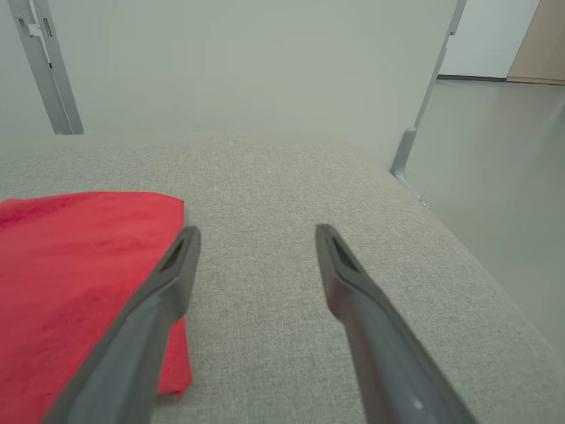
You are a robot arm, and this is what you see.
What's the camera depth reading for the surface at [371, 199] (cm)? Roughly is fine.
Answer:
About 34 cm.
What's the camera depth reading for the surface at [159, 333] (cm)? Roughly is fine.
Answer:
About 7 cm.
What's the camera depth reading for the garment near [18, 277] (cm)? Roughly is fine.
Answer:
About 16 cm.
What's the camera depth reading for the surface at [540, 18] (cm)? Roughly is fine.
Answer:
About 257 cm.
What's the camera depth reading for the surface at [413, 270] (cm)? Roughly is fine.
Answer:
About 26 cm.
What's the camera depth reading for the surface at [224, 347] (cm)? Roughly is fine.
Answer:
About 18 cm.
